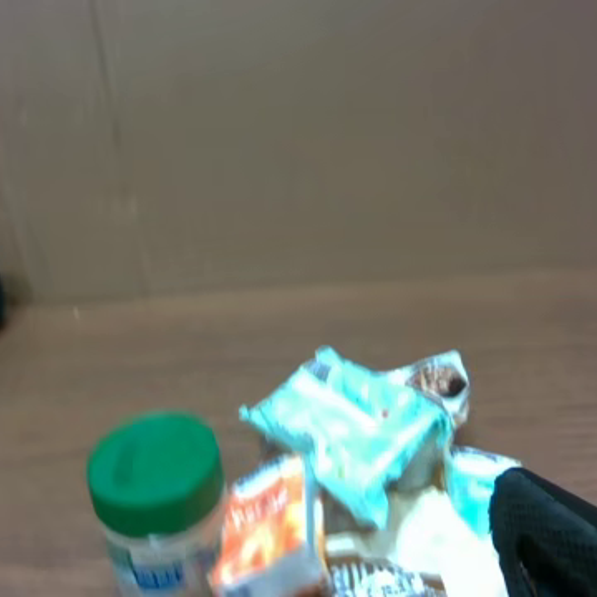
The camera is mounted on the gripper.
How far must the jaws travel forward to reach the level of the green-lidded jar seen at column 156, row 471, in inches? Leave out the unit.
4.8
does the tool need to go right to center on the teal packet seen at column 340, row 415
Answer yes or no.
Yes.
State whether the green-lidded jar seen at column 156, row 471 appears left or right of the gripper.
left
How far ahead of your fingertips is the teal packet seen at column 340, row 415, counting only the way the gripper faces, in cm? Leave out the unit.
17.7
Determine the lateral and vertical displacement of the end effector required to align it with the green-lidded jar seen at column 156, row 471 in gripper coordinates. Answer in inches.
left by 1.5, then down by 4.2
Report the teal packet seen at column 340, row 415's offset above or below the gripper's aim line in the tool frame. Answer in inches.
down by 4.6
